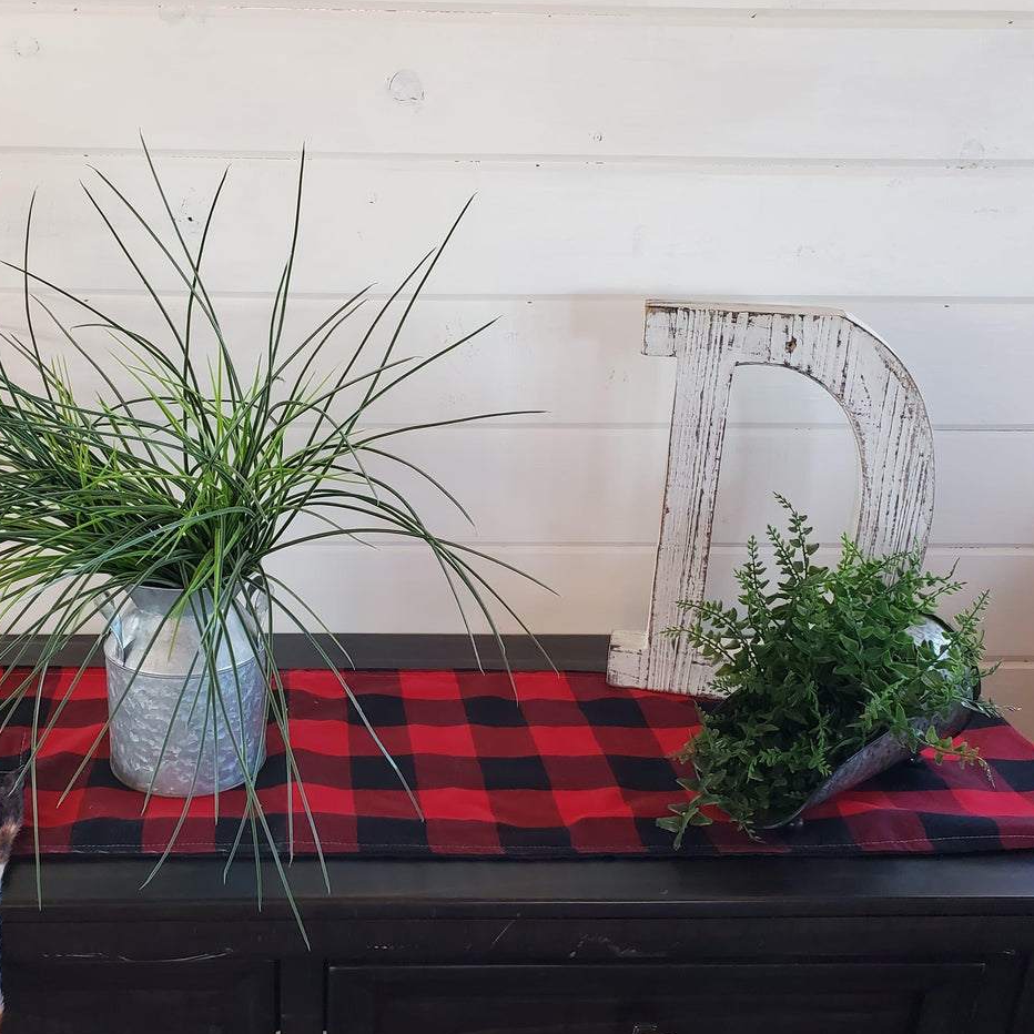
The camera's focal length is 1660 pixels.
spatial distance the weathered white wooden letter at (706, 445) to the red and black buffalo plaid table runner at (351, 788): 0.42 m
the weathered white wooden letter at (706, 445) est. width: 0.28 m
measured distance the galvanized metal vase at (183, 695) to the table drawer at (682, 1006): 0.44 m
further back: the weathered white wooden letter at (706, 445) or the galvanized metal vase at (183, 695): the weathered white wooden letter
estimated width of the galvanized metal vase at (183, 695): 0.12 m
